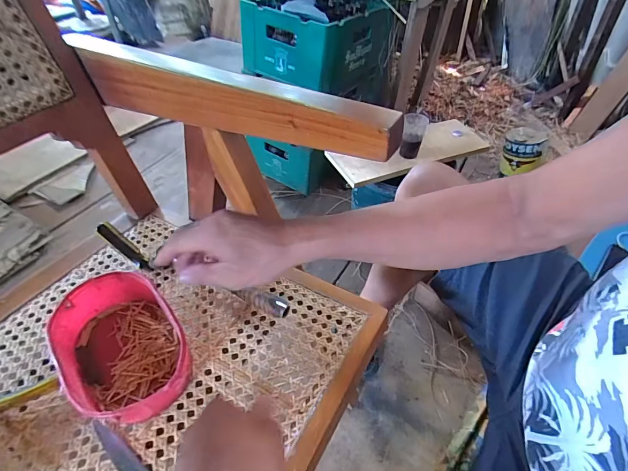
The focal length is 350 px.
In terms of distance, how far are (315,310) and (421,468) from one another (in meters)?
0.531

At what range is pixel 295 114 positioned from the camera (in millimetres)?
353

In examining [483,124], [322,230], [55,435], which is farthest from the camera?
[483,124]

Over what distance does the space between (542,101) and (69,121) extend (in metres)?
2.452

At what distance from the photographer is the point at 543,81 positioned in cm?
213.8

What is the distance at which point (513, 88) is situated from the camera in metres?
2.238

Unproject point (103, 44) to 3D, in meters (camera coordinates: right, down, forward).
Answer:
(-0.317, -0.288, 0.545)

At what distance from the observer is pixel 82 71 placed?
497mm

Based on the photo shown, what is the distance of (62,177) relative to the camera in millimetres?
1395

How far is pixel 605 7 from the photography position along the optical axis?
63.94 inches

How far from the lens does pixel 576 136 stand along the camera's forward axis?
70.27 inches

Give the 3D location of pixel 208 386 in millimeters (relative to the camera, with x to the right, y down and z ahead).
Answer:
(-124, 177, 421)

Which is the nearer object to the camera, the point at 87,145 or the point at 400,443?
the point at 87,145

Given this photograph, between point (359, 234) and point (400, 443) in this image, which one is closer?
point (359, 234)

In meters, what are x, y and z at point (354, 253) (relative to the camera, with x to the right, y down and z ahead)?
(0.042, 0.019, 0.359)

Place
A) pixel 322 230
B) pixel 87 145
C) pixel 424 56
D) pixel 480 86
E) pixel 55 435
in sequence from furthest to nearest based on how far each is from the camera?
pixel 480 86 → pixel 424 56 → pixel 87 145 → pixel 55 435 → pixel 322 230

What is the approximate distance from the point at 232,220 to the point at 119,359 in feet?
0.802

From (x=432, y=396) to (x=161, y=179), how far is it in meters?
1.224

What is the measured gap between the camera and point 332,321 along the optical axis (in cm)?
47.5

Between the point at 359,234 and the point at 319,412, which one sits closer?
the point at 359,234

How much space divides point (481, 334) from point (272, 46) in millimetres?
995

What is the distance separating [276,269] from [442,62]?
2.693 m

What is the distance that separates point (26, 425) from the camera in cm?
39.5
